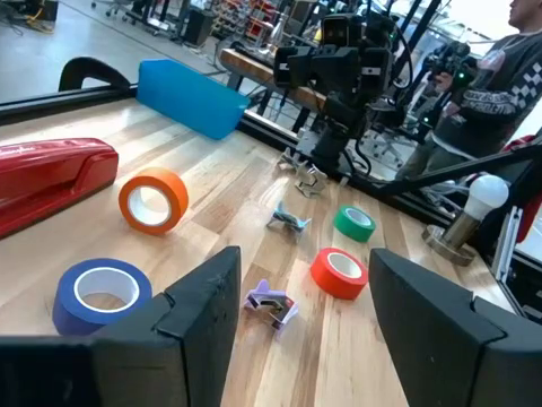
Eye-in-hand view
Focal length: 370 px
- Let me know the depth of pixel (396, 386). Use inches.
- 12.8 inches
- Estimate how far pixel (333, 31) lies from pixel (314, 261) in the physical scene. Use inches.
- 14.3 inches
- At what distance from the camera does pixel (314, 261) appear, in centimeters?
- 43.3 centimeters
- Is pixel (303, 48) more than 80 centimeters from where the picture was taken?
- no
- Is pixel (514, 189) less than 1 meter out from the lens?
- yes
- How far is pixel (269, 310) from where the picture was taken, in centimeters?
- 32.7 centimeters
